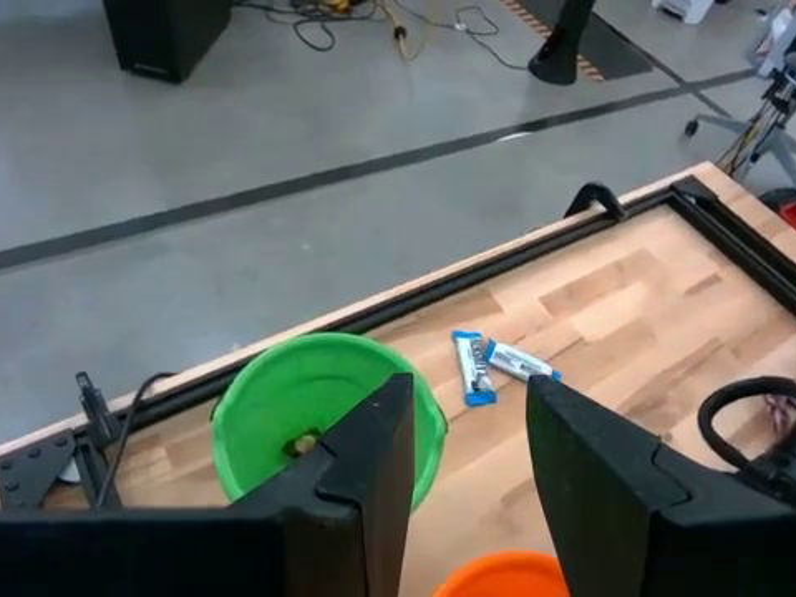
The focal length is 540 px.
Find the left/right offset of the green bucket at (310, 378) relative to the tips of the gripper. [millimeters] Number only. Positive means left.
Answer: 110
From the tips of the fingers, how far forward along the approach axis is the green bucket, in millimeters? Number only.
Answer: 320
